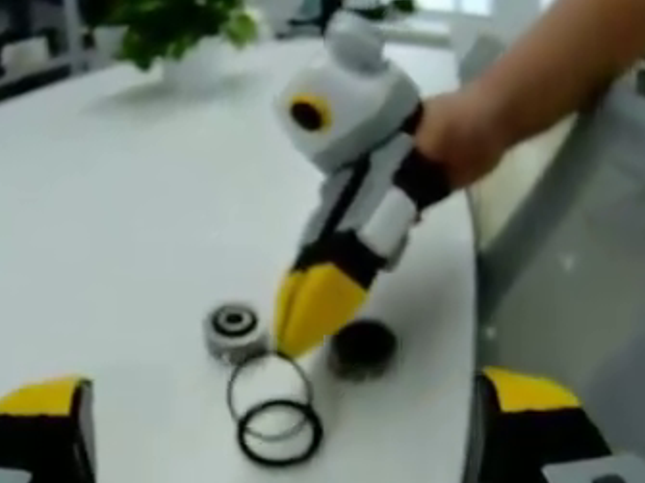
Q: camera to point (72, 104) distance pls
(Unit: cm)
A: Estimated at 79.1 cm.
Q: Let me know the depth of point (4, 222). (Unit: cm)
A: The depth is 36.6 cm.
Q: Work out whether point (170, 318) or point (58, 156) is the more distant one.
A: I think point (58, 156).
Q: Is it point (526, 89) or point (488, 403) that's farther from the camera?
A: Point (526, 89) sits farther back.
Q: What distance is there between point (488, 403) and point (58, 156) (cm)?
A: About 64.2 cm, straight-line.
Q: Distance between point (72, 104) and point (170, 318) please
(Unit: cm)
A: Best guess: 78.7 cm.
